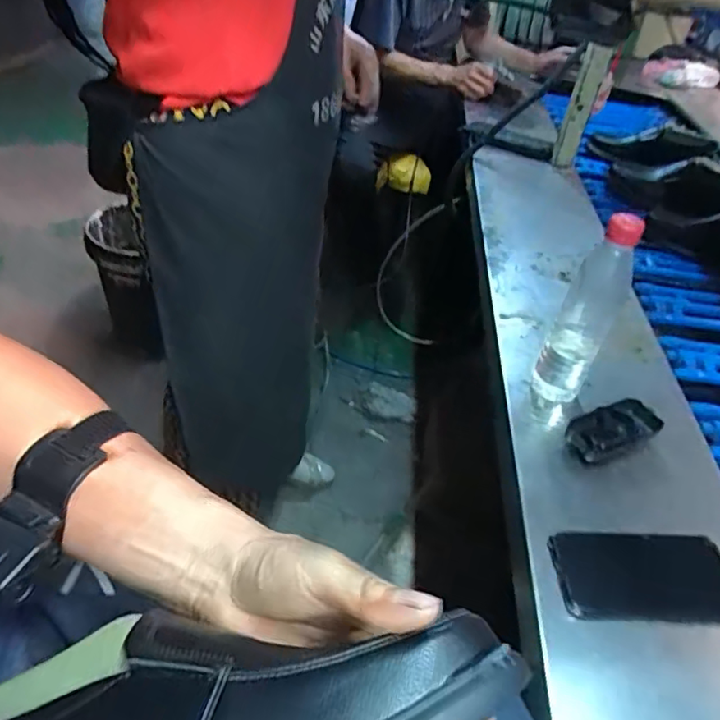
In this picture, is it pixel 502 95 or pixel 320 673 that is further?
pixel 502 95

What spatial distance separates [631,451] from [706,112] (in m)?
2.241

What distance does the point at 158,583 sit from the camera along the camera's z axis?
29.5 centimetres

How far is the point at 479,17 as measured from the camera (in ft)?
6.301

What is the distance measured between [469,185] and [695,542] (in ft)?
3.314

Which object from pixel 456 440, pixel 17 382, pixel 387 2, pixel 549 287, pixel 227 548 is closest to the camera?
pixel 227 548

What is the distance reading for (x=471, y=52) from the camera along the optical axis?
2091 millimetres

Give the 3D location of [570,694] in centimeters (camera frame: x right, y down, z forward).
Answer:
(16.6, 26.3, 43.7)

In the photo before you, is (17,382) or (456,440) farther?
(456,440)

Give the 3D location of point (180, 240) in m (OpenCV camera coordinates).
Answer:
(-0.224, -0.149, 0.713)

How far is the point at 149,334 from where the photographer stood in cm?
168.1

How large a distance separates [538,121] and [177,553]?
1811 mm

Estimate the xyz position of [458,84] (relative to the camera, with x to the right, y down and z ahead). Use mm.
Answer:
(302, -841, 1749)

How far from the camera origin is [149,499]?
12.17 inches

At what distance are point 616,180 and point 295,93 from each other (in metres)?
0.965

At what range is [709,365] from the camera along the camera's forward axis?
862mm

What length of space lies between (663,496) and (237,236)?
570 mm

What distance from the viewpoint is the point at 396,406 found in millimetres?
1797

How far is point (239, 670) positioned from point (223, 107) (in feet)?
1.909

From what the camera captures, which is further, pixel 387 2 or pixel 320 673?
pixel 387 2

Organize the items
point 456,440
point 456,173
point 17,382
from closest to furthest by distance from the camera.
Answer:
point 17,382
point 456,173
point 456,440

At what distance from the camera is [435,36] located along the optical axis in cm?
193.9

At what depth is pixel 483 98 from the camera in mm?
1730
